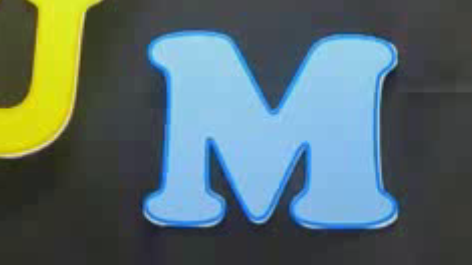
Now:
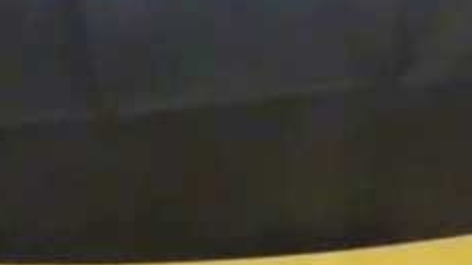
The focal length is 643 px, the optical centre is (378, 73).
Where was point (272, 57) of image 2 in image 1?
out of view
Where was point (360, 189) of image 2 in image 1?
out of view
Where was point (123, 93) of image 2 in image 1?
out of view
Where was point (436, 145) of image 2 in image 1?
out of view
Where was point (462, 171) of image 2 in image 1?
out of view
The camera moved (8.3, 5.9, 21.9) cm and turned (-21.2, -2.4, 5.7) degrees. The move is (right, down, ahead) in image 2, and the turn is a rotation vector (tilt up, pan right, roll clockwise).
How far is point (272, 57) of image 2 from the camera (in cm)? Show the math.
Match in image 1: out of view, so can't triangulate
Estimated depth ≈ 70.5 cm
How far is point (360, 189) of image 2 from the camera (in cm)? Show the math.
Match in image 1: out of view, so can't triangulate
Estimated depth ≈ 74.4 cm
